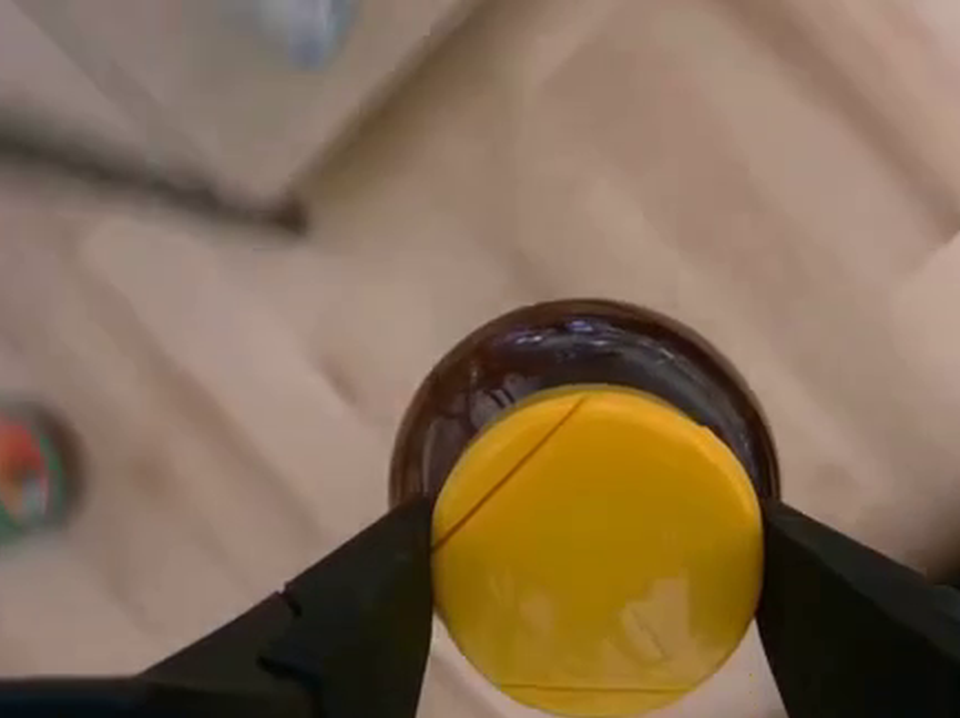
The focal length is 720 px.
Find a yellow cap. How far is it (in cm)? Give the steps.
Position in the image: (597, 528)
Endpoints: (597, 388), (597, 716)
Span in the image = 716 - 388 = 328 px
Actual span: about 4.6 cm
Depth = focal length * actual span / span in the image = 720 * 4.6 / 328 = 10.1 cm
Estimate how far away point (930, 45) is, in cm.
27.1
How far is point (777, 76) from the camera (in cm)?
27.5
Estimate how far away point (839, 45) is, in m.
0.272
